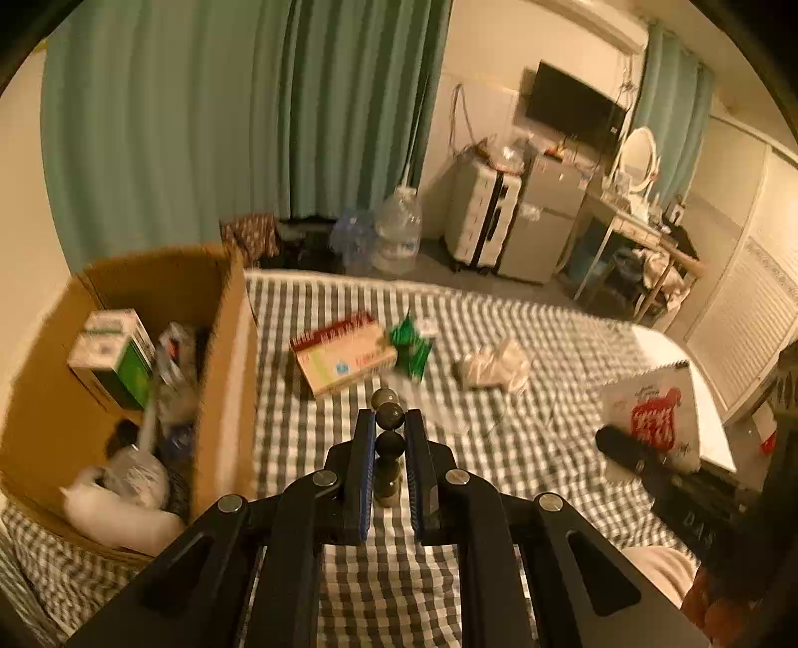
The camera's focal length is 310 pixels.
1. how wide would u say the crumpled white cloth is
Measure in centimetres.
6.0 centimeters
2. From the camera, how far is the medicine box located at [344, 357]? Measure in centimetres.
33.8 centimeters
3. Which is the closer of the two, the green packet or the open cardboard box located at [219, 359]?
the open cardboard box
